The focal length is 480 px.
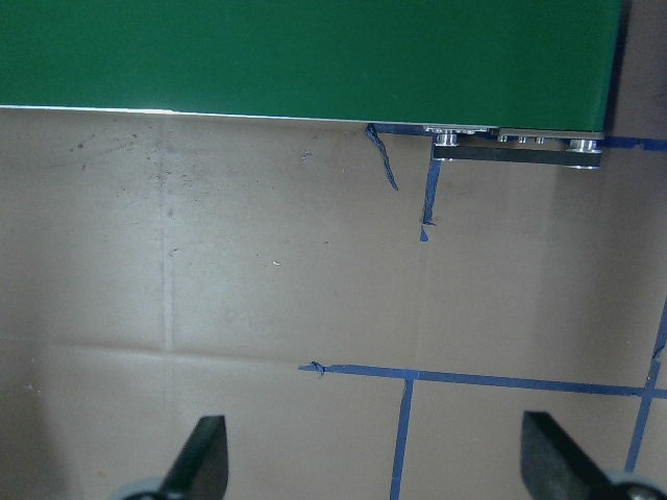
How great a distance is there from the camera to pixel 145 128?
1.462ft

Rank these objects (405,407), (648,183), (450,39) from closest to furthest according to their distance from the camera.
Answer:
1. (450,39)
2. (648,183)
3. (405,407)

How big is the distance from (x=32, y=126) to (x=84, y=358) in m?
0.235

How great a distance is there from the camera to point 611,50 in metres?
0.348

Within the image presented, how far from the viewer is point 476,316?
1.544 ft

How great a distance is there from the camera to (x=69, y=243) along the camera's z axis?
474mm

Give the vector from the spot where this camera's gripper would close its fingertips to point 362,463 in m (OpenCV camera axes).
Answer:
(0.016, 0.168, 0.352)

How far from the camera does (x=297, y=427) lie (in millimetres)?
507

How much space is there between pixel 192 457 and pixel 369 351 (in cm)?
37.5

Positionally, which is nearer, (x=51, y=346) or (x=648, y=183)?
(x=648, y=183)

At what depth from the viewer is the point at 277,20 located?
0.354 meters

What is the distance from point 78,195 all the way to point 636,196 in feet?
1.702

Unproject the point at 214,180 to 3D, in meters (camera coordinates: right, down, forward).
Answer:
(-0.114, -0.065, 0.454)

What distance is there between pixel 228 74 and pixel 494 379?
374mm

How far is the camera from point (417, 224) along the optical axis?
45.4 cm

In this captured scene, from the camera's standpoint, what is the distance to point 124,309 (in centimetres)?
48.7

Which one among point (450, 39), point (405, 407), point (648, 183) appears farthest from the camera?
point (405, 407)

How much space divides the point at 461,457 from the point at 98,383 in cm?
38.7

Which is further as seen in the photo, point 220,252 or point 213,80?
point 220,252

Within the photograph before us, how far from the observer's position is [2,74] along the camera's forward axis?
0.372 m

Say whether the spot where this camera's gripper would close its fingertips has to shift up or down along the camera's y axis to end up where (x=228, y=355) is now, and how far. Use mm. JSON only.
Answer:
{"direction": "down", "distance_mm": 50}

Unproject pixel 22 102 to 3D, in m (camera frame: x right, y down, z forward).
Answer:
(-0.244, -0.115, 0.375)

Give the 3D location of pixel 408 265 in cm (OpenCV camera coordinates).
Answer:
(6.9, 1.4, 46.3)

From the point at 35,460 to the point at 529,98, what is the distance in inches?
24.11

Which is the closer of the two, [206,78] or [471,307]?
[206,78]

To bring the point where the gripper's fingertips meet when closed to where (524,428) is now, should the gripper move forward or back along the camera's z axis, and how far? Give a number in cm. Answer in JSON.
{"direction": "back", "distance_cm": 1.8}

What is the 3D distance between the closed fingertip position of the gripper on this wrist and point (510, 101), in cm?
28.5
